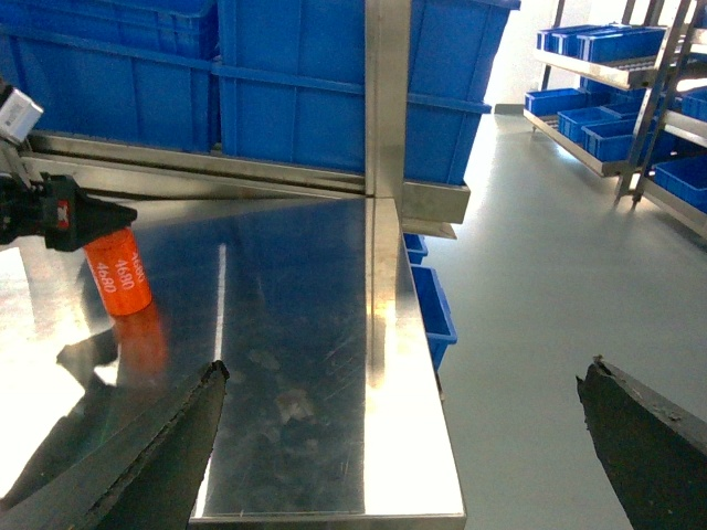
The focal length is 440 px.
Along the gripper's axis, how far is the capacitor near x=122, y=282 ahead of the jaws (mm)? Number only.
308
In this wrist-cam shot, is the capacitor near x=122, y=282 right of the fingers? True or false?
false
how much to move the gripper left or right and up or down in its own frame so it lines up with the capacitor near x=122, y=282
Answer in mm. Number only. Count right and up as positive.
(-258, -164)
